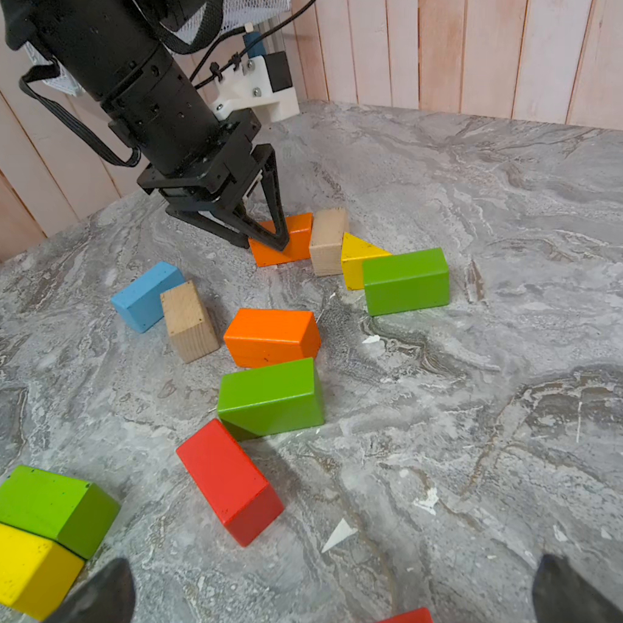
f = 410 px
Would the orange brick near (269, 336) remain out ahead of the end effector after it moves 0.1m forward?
yes

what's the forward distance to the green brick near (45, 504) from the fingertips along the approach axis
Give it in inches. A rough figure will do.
about 4in

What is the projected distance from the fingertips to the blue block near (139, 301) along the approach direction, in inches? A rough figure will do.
about 10in

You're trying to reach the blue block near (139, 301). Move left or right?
left

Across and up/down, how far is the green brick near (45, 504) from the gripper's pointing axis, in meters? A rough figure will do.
left 0.16m, then down 0.08m

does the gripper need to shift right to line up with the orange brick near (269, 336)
no

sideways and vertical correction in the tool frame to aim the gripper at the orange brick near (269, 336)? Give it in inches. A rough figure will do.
left 2in, then down 1in

